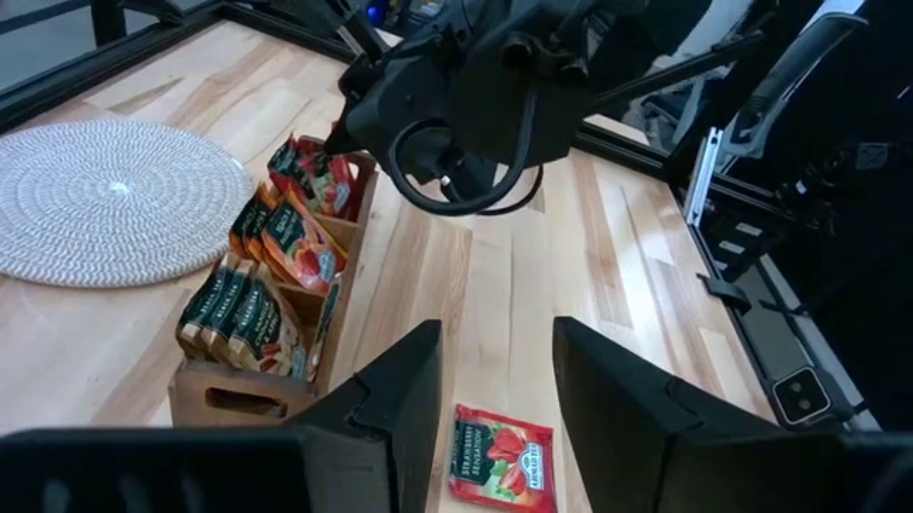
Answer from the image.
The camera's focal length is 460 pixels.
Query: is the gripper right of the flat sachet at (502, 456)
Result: No.
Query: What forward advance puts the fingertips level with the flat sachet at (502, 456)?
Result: Something like 15.2 cm.
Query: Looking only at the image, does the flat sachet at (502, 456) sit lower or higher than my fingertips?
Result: In the image, the flat sachet at (502, 456) appears lower than the fingertips.
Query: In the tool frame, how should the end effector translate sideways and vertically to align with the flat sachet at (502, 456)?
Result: You'd move 1.9 cm to the right and 17.6 cm down.
